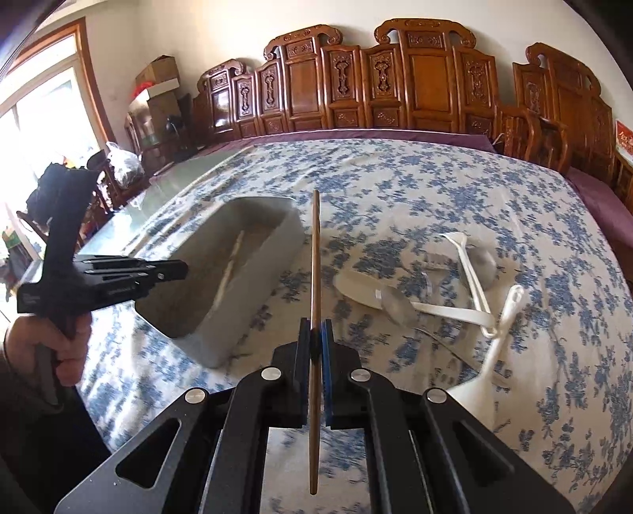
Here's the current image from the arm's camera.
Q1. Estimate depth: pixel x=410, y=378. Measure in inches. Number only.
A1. 7

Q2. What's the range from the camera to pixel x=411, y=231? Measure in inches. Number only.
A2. 11

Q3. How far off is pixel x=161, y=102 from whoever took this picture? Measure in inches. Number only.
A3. 53

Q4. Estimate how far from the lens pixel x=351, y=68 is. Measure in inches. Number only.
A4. 38

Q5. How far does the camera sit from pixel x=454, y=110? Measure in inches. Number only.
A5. 34

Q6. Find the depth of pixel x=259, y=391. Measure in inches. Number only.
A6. 3

